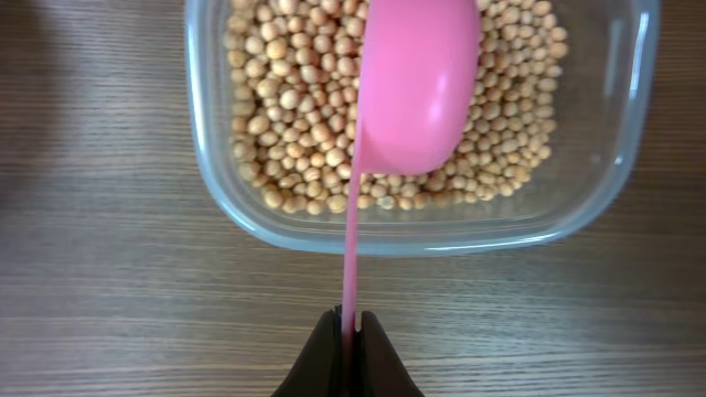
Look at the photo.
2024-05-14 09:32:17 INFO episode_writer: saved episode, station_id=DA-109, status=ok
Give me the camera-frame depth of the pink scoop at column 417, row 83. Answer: 107 millimeters
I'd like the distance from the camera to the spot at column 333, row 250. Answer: 136 millimeters
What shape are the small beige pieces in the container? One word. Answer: Round
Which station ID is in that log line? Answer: The station ID is DA-109.
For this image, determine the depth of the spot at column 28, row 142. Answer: 184 millimeters
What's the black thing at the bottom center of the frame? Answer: It looks like the tip of the gripper, with dark jaws closed on a thin handle.
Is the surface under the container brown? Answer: Yes, it's a brown wood-grain surface.
